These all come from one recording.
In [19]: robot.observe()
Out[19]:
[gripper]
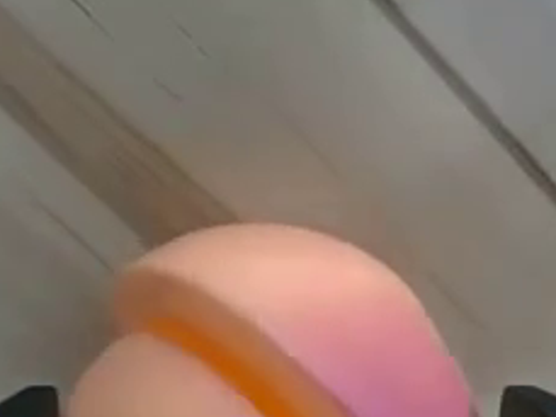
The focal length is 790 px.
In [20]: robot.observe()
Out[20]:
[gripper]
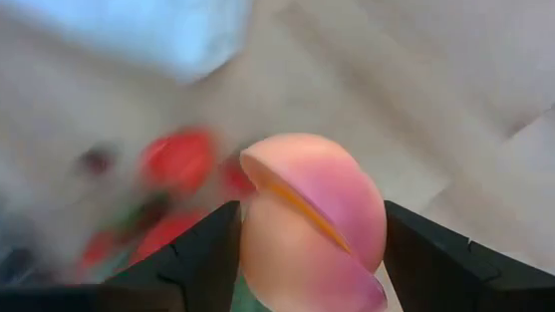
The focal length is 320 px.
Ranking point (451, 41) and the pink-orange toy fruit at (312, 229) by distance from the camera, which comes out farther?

Point (451, 41)

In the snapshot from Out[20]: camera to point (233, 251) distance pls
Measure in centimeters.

About 9.0 centimetres

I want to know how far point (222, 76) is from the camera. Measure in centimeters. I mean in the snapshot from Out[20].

About 22.3 centimetres

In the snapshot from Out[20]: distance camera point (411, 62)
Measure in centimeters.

About 18.8 centimetres

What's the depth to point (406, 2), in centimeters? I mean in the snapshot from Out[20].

About 18.2 centimetres

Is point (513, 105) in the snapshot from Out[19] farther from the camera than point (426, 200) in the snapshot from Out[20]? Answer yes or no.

No

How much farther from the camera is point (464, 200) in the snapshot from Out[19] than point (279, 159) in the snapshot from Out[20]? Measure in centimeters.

2.1 centimetres

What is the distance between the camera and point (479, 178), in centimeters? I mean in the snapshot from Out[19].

About 11.2 centimetres

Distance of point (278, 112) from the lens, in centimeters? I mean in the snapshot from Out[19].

About 10.9 centimetres

